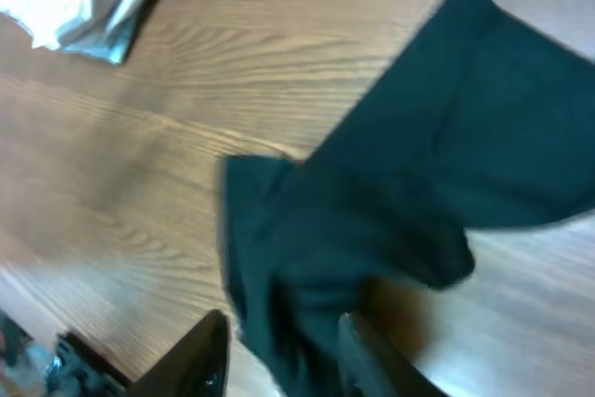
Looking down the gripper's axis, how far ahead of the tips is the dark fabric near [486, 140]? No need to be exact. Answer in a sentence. Along where the gripper points, the separation between its tips and the dark fabric near [486, 140] is 0.22 m.
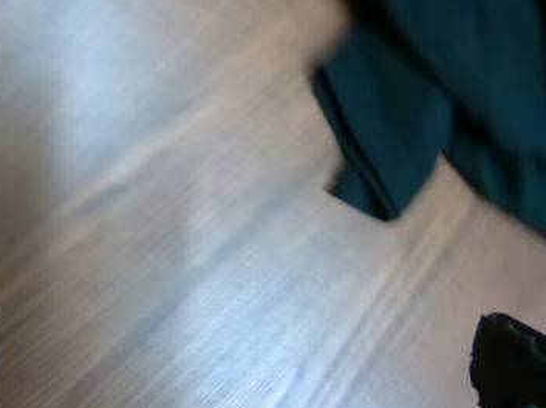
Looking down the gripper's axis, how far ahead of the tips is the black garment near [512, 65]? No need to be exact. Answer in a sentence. Along where the gripper points, the separation between its tips and the black garment near [512, 65] is 0.25 m.
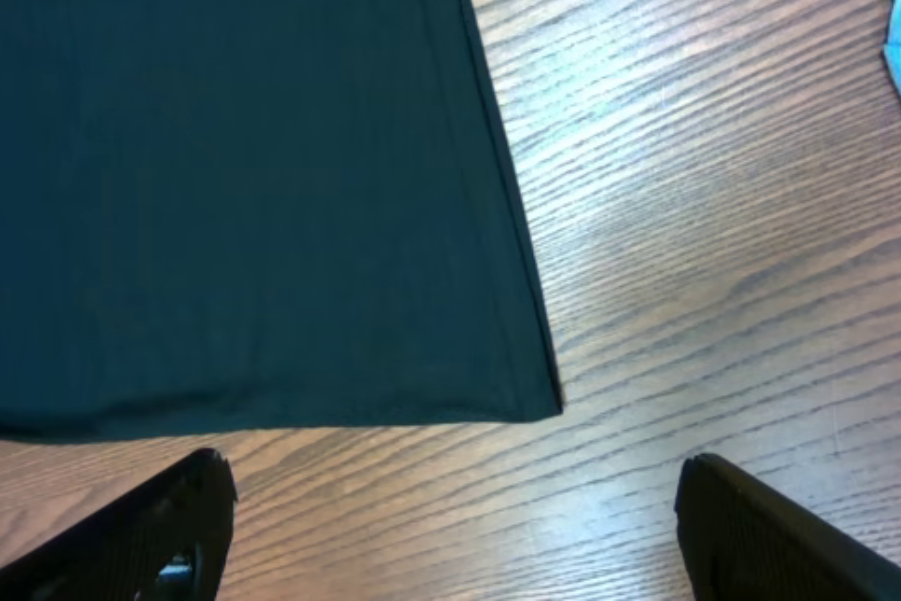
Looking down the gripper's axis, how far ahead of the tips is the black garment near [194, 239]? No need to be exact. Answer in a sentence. Along where the gripper points, the separation between its tips and the black garment near [194, 239] is 0.24 m.
